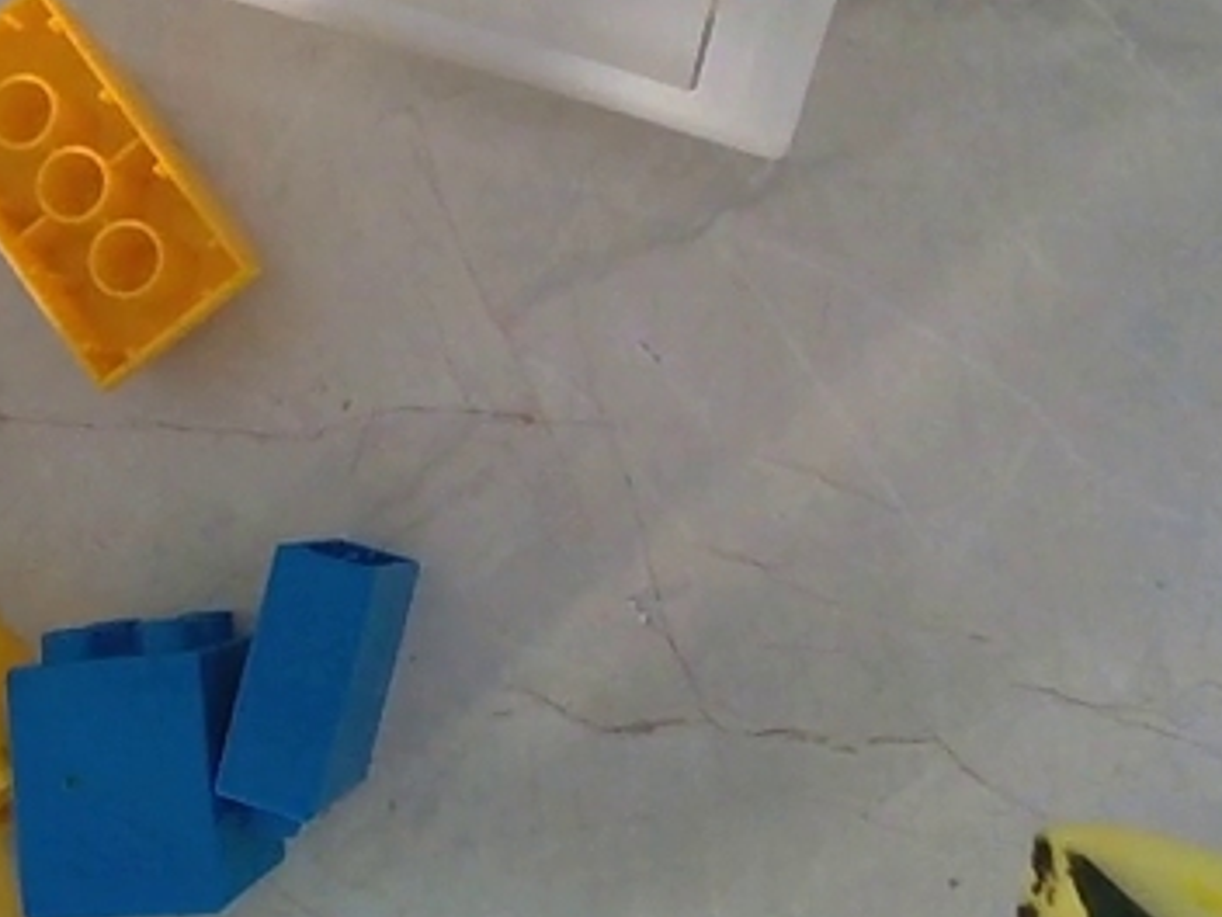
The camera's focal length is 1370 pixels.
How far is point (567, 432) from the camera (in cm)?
22.9
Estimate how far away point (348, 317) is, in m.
0.237
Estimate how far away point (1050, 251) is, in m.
0.219
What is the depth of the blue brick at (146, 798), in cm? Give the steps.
Real size: about 4.2 cm
Endpoints: (138, 626), (152, 913)
Apparent size = sqrt((152 - 138)^2 + (913 - 626)^2) = 287 px
Depth = focal length * real size / apparent size = 1370 * 4.2 / 287 = 20.0 cm
